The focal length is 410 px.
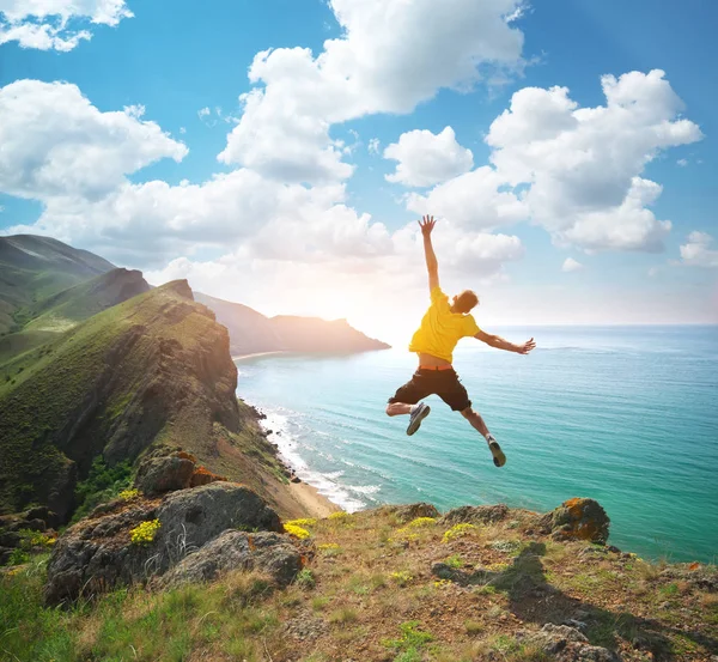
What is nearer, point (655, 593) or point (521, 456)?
point (655, 593)

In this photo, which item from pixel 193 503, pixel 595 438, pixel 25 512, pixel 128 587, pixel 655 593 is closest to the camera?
pixel 655 593

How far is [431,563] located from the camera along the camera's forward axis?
24.9 feet

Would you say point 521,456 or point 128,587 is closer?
point 128,587

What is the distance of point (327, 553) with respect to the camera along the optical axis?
8.54 m

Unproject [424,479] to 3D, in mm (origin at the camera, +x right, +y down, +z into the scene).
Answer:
(8402, 19117, 52688)

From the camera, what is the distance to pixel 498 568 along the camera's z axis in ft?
23.4

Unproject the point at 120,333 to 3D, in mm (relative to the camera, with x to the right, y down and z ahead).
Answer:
(-37469, 376, 64188)

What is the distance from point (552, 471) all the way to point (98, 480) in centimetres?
5314

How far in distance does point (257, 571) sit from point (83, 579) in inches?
133

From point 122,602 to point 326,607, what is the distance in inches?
133

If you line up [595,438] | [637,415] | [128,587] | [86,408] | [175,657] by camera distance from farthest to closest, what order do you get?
1. [637,415]
2. [595,438]
3. [86,408]
4. [128,587]
5. [175,657]

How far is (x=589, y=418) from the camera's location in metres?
74.4

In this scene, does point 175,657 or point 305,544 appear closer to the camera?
point 175,657

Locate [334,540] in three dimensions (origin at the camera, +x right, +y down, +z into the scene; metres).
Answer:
(-0.63, 5.34, 10.42)

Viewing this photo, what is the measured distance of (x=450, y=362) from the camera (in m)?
7.36

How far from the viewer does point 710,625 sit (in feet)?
17.3

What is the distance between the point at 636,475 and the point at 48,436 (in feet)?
231

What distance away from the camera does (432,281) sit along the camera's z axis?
7.37 meters

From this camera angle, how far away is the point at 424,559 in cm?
788

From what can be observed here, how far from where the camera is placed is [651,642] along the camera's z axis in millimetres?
4902

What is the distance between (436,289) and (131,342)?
218 feet

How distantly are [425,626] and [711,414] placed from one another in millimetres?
91573
